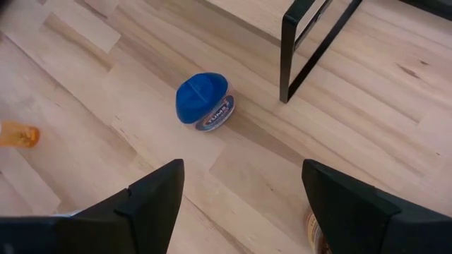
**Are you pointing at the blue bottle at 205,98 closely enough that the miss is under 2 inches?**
Yep

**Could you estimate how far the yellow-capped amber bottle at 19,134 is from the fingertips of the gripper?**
Approximately 17.0 inches.

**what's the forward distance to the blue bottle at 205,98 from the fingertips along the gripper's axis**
Close to 5.8 inches.

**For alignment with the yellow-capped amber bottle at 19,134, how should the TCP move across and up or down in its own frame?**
It's 13.6 inches left and 3.3 inches down.

